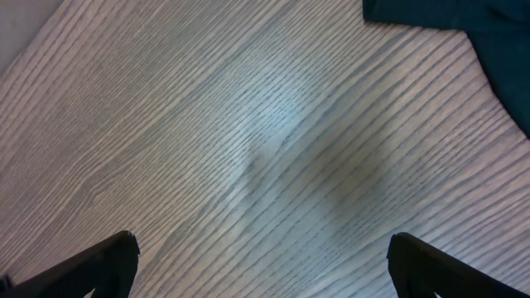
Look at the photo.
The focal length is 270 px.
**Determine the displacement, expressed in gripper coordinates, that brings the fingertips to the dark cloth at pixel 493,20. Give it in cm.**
18.0cm to the right, then 7.5cm up, then 16.0cm forward

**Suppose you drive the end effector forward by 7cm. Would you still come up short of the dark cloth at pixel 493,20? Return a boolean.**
true

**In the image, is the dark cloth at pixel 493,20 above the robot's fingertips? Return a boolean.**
true

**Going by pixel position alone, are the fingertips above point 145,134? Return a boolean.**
false

